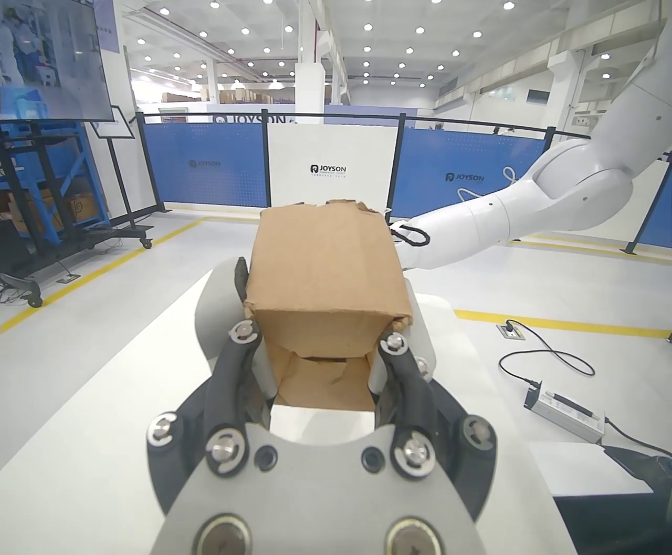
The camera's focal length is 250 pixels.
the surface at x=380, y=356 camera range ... 0.09 meters
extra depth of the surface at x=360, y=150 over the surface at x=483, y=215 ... 2.28 meters
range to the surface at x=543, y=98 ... 3.87 meters
